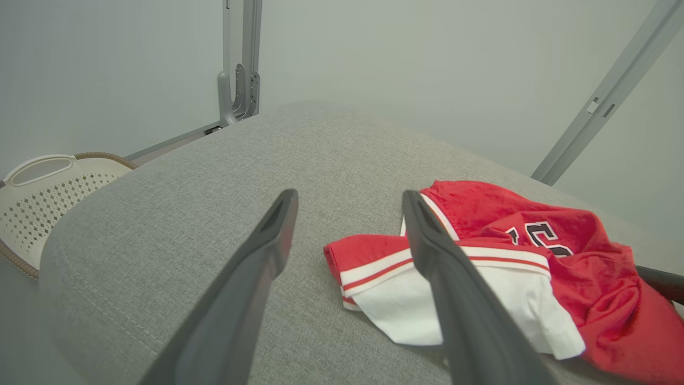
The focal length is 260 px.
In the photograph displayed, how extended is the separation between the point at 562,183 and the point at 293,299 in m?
0.87

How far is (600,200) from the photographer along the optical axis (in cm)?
71.3

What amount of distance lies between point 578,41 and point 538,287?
0.70 metres

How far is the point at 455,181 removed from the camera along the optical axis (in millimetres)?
301

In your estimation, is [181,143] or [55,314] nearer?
[55,314]

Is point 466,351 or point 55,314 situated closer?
point 466,351

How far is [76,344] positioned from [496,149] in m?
0.90

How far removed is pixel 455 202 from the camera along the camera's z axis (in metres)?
0.28

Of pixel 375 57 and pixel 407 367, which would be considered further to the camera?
pixel 375 57

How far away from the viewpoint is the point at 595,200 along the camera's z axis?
2.353 feet

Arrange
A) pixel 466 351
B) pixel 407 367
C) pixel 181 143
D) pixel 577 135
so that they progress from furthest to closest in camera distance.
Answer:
pixel 181 143 → pixel 577 135 → pixel 407 367 → pixel 466 351

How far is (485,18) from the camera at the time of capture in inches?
24.68

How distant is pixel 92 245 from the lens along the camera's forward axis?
0.681ft

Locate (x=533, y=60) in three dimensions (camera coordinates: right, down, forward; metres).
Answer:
(0.472, -0.304, 0.626)

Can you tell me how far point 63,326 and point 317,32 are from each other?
33.67 inches

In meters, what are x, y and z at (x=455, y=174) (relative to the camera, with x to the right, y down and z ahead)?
(0.166, -0.014, 0.381)

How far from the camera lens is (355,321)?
0.19 metres

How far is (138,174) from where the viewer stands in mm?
277

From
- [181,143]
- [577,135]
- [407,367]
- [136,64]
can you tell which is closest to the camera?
[407,367]

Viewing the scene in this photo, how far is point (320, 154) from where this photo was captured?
0.35 m

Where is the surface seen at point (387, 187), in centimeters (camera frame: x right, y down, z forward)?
(5.5, 0.5, 31.7)

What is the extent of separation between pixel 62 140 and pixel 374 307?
70.2 centimetres

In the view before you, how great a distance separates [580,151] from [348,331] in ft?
2.72
